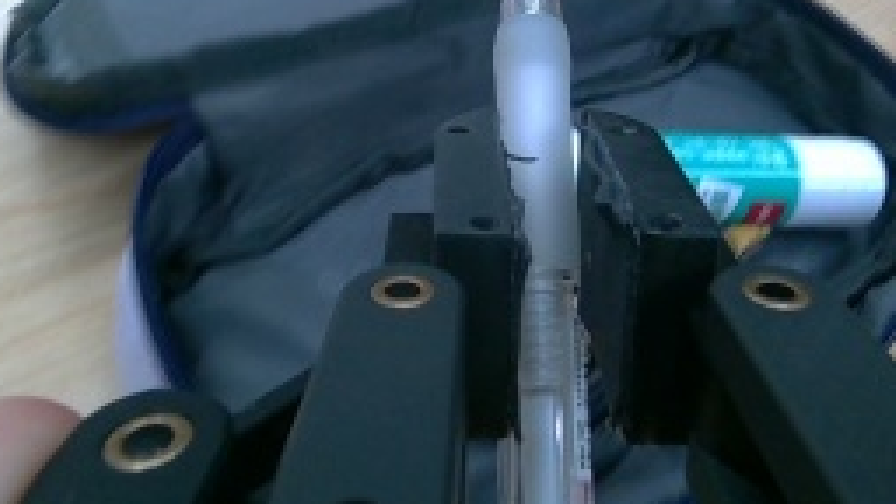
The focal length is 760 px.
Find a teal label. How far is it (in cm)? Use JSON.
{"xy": [740, 169], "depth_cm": 19.6}
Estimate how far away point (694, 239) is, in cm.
7.6
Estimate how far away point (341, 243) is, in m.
0.19
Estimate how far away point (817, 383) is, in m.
0.06
